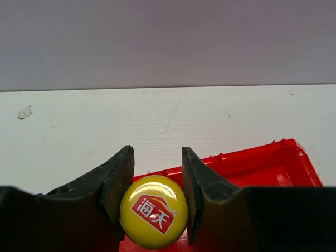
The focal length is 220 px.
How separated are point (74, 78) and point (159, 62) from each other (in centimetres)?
16.5

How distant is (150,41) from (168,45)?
0.090ft

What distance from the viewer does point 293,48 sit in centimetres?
35.1

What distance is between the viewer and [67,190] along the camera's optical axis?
73mm

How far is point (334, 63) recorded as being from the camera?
379 millimetres

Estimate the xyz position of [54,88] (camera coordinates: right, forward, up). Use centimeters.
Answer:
(-22.4, 42.8, 7.4)

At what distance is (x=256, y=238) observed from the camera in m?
0.034

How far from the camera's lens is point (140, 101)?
41.3 cm

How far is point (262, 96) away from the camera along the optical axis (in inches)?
16.21

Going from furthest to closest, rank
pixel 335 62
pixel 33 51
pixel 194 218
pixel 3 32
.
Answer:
1. pixel 335 62
2. pixel 33 51
3. pixel 3 32
4. pixel 194 218

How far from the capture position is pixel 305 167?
0.304 meters

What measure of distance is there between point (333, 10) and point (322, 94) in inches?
6.51

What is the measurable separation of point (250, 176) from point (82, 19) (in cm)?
33.8

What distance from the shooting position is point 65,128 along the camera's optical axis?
0.391m

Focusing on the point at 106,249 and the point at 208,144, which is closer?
the point at 106,249

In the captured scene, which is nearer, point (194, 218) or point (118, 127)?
point (194, 218)

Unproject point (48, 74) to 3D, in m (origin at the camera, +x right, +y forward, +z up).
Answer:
(-0.217, 0.394, 0.095)
